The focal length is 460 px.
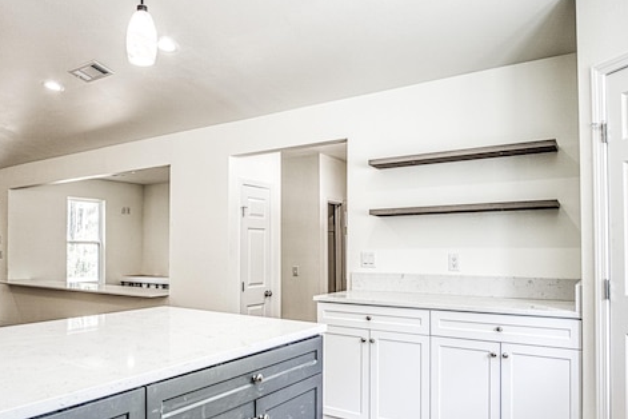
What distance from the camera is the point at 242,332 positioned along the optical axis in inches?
71.2

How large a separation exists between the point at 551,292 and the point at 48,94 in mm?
4428

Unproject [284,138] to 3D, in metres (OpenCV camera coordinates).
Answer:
(-0.27, -0.64, 4.20)

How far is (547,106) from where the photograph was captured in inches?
127

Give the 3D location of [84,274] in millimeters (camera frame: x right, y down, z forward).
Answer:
(-4136, 1164, 7939)

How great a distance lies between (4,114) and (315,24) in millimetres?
3785

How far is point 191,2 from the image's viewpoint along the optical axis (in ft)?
9.02

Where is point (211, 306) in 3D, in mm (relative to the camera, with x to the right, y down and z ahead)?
(-1043, 981, 4563)

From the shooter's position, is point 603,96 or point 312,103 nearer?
point 603,96

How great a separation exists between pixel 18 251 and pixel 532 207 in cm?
730

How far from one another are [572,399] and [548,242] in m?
1.00

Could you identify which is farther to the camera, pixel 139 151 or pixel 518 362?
pixel 139 151

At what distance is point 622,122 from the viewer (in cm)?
242

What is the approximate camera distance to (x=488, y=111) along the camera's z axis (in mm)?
3395

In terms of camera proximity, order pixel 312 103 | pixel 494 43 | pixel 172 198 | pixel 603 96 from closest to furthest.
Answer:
pixel 603 96, pixel 494 43, pixel 312 103, pixel 172 198

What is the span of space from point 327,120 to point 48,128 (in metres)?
3.37

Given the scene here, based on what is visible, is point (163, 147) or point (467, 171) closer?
point (467, 171)

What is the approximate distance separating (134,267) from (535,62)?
7.70 meters

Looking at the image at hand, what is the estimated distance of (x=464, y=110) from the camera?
136 inches

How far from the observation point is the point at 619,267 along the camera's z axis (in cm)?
238

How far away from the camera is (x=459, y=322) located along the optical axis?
286 cm

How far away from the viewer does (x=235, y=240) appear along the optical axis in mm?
4543

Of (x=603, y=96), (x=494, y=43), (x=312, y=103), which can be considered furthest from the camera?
(x=312, y=103)
